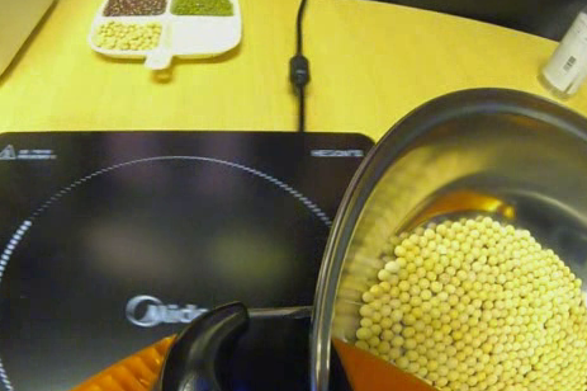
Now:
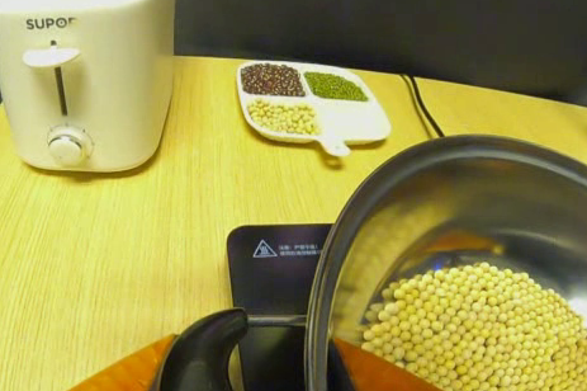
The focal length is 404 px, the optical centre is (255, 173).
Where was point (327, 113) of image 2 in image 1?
[175, 29]
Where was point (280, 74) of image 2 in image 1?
out of view
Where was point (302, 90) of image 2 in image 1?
[162, 9]
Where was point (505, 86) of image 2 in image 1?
[436, 10]
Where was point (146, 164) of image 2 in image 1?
out of view
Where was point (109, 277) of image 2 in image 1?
out of view
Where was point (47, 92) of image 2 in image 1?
out of view
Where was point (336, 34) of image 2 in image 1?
out of view
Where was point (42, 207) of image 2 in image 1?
out of view
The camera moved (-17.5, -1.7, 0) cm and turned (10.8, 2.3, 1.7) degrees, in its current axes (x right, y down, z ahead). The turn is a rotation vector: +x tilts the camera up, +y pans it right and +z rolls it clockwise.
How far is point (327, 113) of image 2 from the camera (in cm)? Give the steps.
Same point in image 1: (175, 29)
Lens distortion: too large to triangulate
Depth by eye ~ 40.5 cm
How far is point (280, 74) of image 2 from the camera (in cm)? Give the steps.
Same point in image 1: out of view, so can't triangulate
Depth by eye ~ 45.6 cm
